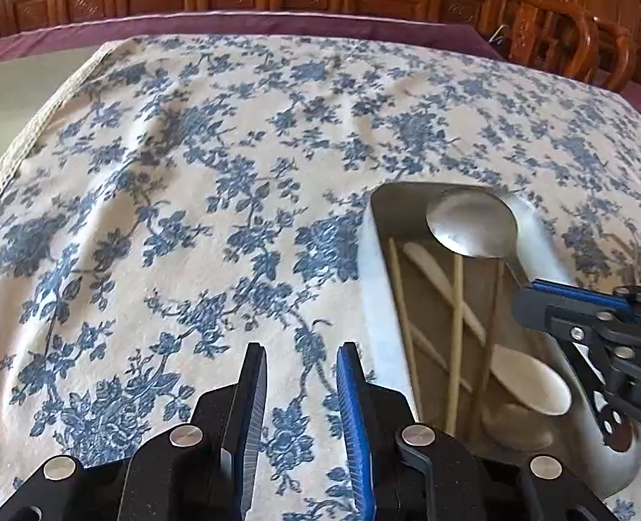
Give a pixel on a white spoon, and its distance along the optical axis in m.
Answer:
[529, 385], 0.212 m

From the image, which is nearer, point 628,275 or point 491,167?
point 628,275

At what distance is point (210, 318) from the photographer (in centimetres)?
24.3

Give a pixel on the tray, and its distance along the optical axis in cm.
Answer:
(376, 277), 22.2 cm

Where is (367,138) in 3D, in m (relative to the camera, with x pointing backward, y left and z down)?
(-0.396, -0.047, -0.118)

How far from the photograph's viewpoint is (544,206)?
0.36 meters

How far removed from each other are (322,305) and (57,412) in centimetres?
17.1

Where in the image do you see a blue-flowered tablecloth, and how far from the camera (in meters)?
(201, 195), 0.318 meters

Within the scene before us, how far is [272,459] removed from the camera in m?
0.19

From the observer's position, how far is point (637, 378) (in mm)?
102

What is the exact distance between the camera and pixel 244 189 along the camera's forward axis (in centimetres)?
32.6

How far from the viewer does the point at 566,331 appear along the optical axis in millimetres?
152

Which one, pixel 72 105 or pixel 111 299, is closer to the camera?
pixel 111 299

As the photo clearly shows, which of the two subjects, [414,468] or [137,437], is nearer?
[414,468]

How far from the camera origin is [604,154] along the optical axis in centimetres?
45.6

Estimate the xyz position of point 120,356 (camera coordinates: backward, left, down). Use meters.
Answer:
(-0.219, 0.115, 0.056)

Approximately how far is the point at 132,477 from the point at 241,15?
121.0 cm

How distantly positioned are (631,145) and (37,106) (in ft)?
2.73

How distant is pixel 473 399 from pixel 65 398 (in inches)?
9.09

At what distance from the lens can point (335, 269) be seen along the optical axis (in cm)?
27.9
